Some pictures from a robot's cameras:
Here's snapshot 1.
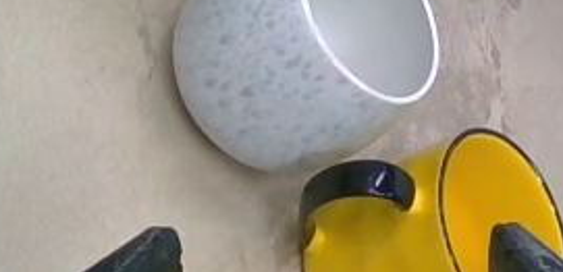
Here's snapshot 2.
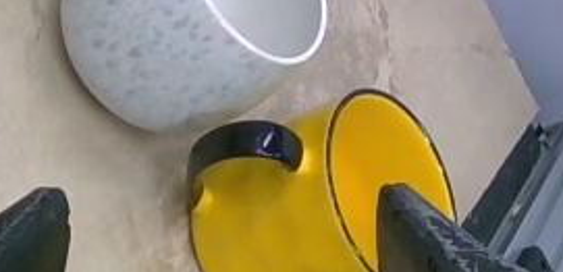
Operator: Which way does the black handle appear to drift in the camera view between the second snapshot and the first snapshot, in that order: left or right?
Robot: right
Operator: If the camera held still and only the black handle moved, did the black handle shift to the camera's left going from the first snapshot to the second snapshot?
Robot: yes
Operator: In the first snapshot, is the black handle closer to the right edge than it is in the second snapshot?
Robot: yes
